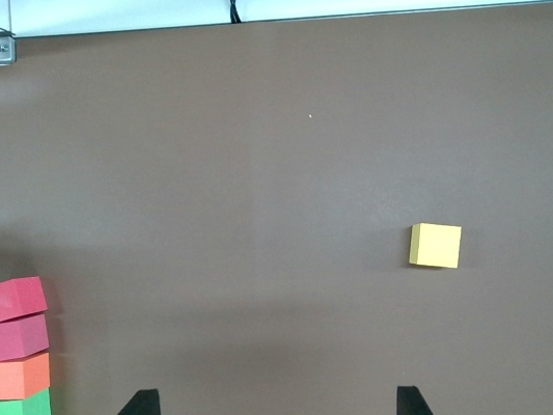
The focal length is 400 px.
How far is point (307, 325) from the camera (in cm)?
66.9
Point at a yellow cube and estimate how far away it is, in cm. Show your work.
Position in the image: (435, 242)
Edge pixels: (433, 266), (437, 225)
Size in pixels = √((437 - 433)² + (266 - 225)²) = 41 px
Actual size ≈ 6.2 cm
Distance = focal length · actual size / size in pixels = 400 · 6.2 / 41 = 60.5 cm
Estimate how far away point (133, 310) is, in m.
0.685
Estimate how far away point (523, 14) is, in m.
0.642
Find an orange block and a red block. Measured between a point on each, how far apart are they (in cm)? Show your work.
Orange block: pixel (16, 379), depth ≈ 63.4 cm
Red block: pixel (18, 298), depth ≈ 63.2 cm
Gap across the image ≈ 13.0 cm
Depth gap = 63.4 - 63.2 = 0.2 cm
Total distance = √(gap across the image² + depth gap²) = √(13.0² + 0.2²) = 13.0 cm
